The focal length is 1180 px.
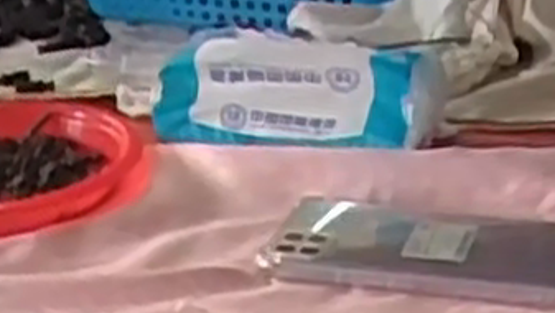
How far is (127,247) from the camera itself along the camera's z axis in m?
0.603

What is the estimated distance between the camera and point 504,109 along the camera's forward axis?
2.568 feet

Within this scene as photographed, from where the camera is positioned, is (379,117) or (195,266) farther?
(379,117)

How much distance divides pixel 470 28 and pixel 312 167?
255mm

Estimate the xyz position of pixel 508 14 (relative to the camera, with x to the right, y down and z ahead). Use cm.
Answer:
(16.5, -10.2, 84.2)

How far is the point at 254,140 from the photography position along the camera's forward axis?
27.40 inches

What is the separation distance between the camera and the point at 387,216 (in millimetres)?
597

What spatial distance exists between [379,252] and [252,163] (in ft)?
0.430

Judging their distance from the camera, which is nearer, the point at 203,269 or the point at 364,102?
the point at 203,269

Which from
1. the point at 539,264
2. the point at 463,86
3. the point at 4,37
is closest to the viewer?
the point at 539,264

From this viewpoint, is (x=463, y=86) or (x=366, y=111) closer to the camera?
(x=366, y=111)

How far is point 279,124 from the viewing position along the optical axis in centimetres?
69.5

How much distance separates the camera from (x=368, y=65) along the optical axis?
676mm

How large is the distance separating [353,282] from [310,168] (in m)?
0.117

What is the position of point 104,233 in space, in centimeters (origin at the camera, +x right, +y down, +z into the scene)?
(-8.9, 4.0, 61.9)

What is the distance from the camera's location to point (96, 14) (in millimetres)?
1034

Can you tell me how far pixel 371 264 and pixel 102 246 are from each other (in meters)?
0.143

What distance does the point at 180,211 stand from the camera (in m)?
0.637

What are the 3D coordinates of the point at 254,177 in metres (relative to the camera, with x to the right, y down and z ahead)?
(-0.013, 0.011, 0.659)

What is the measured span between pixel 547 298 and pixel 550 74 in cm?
33.6

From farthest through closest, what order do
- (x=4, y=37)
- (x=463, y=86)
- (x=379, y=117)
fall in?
(x=4, y=37)
(x=463, y=86)
(x=379, y=117)

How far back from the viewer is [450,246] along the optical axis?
56.7 centimetres

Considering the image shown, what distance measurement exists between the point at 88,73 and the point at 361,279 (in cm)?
39.4
